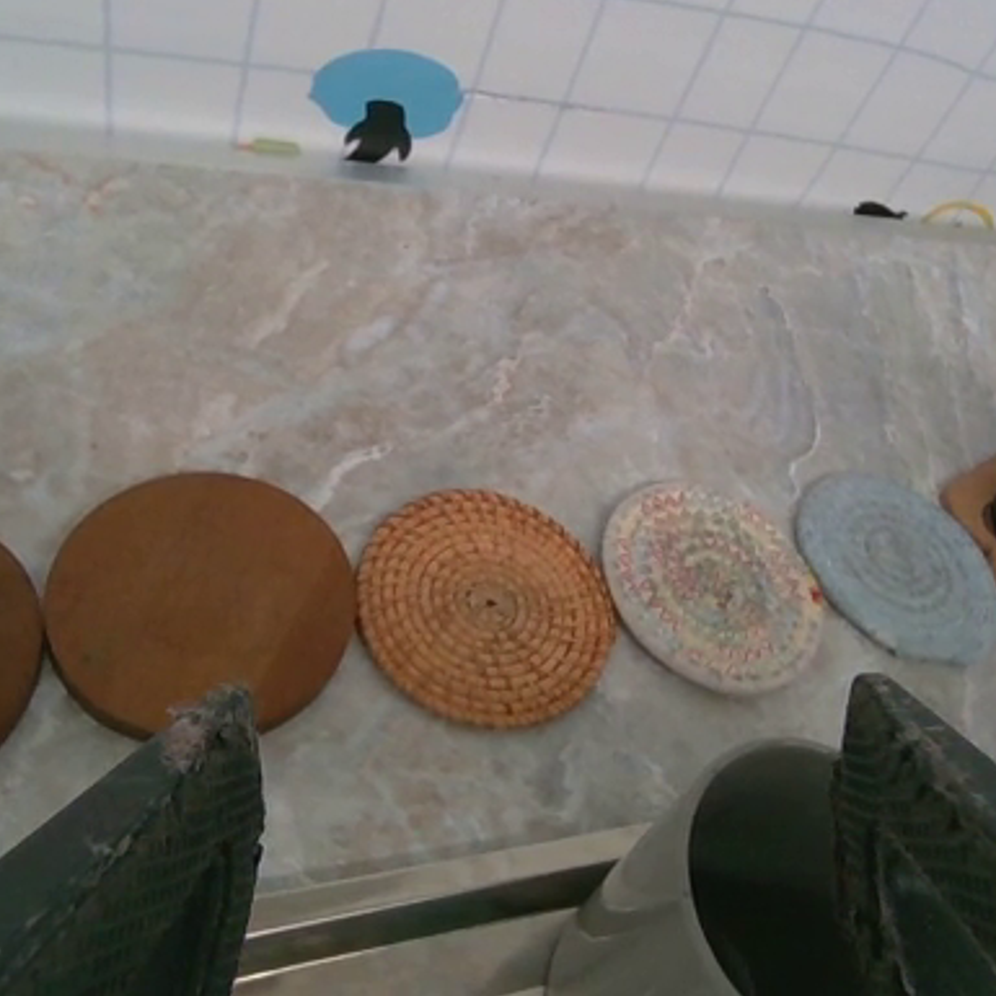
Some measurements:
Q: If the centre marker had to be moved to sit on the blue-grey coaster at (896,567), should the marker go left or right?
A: right
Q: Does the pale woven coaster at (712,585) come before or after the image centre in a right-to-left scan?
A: before
